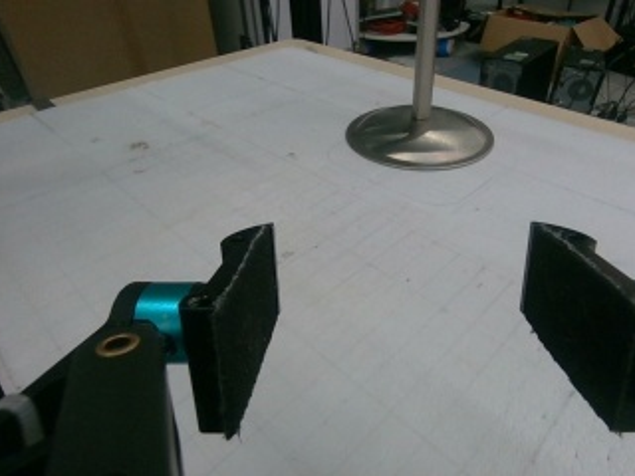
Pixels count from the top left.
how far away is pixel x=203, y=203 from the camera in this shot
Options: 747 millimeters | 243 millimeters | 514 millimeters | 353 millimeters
353 millimeters
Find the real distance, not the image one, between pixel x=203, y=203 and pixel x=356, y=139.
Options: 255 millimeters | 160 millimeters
160 millimeters
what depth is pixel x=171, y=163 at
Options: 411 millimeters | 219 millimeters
411 millimeters
